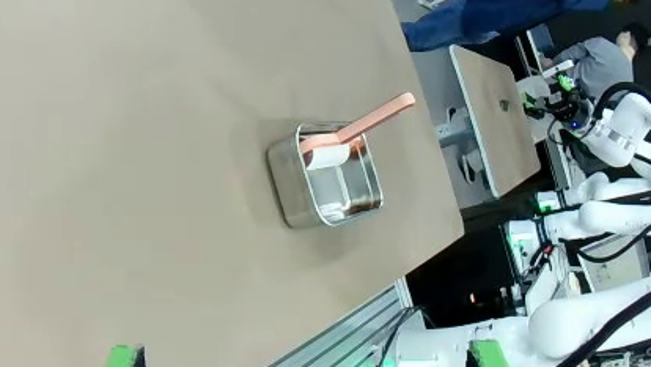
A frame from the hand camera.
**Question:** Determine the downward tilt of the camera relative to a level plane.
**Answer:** 30 deg

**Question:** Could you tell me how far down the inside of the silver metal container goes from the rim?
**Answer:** 5 centimetres

